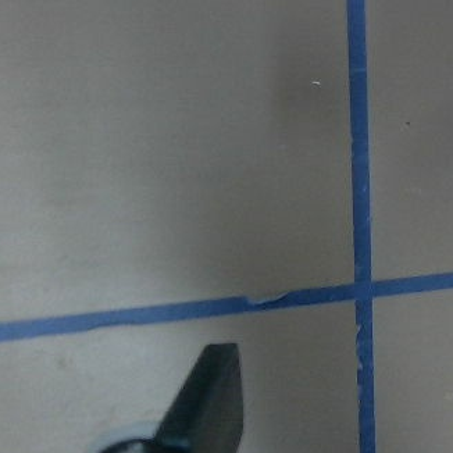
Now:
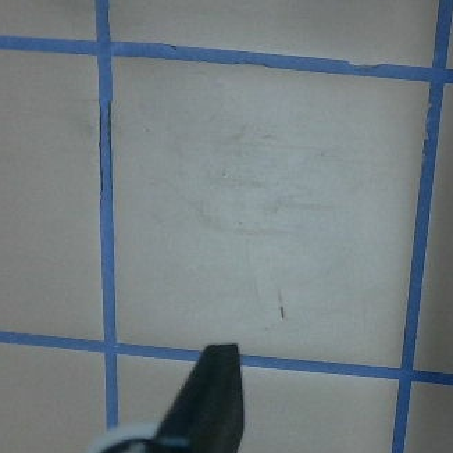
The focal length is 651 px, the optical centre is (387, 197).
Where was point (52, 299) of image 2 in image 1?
out of view
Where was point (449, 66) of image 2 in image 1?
[375, 276]
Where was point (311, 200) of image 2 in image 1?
out of view
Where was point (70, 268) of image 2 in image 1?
out of view
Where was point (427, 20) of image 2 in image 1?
[339, 229]
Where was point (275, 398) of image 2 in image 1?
out of view
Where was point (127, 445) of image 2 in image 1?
on the gripper
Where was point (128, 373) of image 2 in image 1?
out of view
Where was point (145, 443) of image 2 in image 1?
on the gripper
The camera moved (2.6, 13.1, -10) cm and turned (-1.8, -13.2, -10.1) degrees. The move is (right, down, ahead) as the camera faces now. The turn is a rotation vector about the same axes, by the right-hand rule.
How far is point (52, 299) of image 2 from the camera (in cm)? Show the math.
Match in image 1: out of view, so can't triangulate
Depth by eye ≈ 51.4 cm
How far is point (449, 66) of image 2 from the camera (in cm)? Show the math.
Match in image 1: (375, 276)
Lens distortion: small
With the camera's turn undone = (375, 276) rotated by (1.8, 13.2, 10.1) degrees = (514, 267)
Shift in y = 267 − 66 = 201 px
Pixels from centre = 267 − 197 = 70 px
Depth = (focal length × move down − pixels from centre × move ahead) / shift = (651 × 13.1 − 70 × (-10)) / 201 = (8528.1 − (-700)) / 201 = 9228.1 / 201 = 45.9 cm
